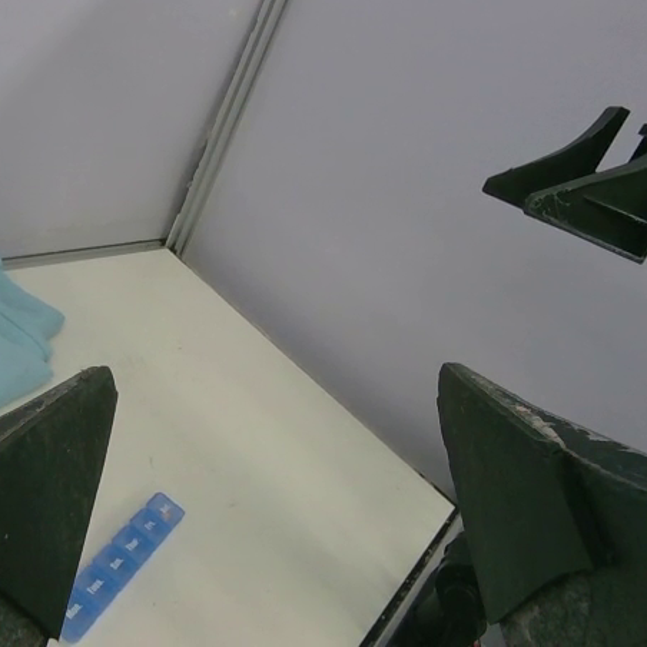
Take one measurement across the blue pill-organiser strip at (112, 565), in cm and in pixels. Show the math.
Real size ≈ 3.9 cm
Endpoints: (99, 554), (129, 580)
Size in the image = √((129 - 99)² + (580 - 554)²) = 40 px
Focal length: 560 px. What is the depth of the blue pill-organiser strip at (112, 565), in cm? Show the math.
Distance = focal length · real size / size in the image = 560 · 3.9 / 40 = 54.6 cm
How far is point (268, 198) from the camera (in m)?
1.03
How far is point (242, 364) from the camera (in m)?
0.91
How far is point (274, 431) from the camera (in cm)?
81.4
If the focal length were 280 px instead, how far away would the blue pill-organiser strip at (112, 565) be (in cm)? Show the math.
Distance = focal length · real size / size in the image = 280 · 3.9 / 40 = 27.3 cm
